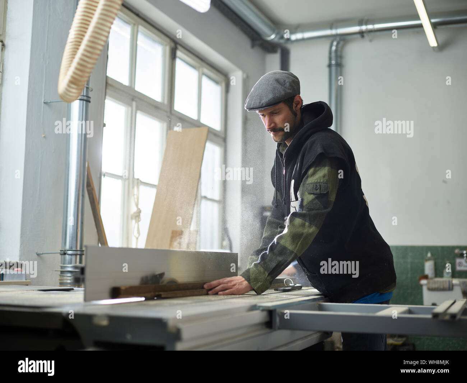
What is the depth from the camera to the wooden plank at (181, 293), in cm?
129.9
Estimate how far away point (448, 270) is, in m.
5.121
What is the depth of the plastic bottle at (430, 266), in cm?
515.2
